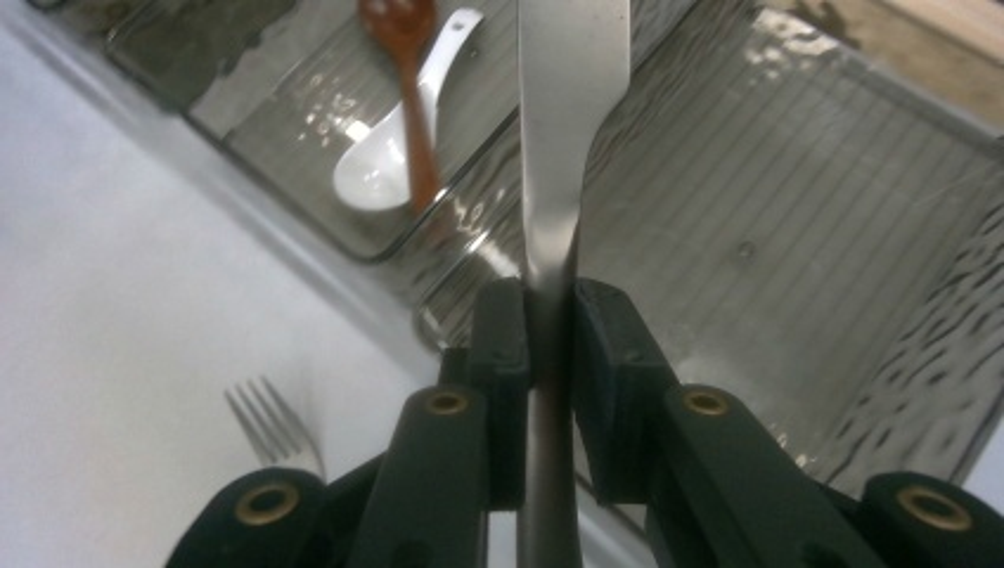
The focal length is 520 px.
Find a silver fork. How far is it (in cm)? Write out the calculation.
Pixel: (273, 429)
Endpoints: (251, 446), (299, 420)
Size in the image = √((299 − 251)² + (446 − 420)²) = 55 px
True size ≈ 2.4 cm
Depth = focal length × true size / size in the image = 520 × 2.4 / 55 = 22.7 cm
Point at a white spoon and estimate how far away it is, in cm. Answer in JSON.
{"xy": [370, 169], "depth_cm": 24.1}
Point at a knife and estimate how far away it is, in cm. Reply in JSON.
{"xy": [574, 29], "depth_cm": 8.9}
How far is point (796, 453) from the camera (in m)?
0.216
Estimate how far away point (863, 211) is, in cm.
24.5
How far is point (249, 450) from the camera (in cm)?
23.1
